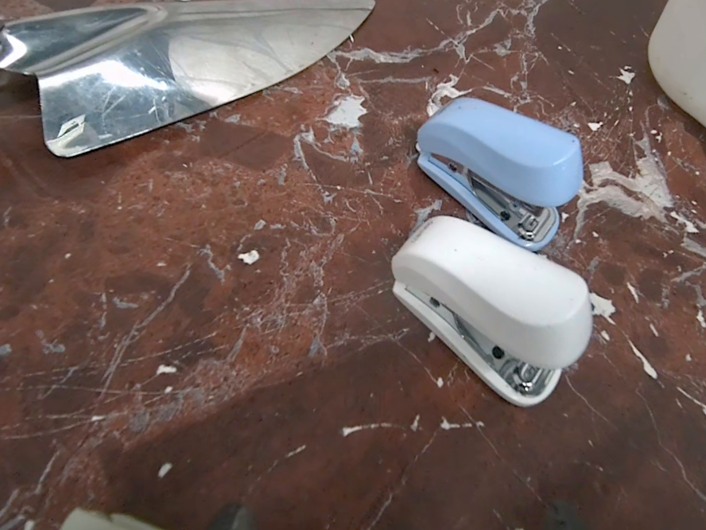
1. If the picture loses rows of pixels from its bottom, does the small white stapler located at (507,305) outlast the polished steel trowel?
no
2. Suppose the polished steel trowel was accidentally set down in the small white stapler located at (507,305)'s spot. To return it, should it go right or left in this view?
left
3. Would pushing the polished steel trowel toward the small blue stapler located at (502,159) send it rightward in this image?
yes
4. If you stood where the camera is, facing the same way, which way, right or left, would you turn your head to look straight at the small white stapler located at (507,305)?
right
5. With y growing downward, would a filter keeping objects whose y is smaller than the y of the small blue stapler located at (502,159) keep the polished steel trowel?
yes
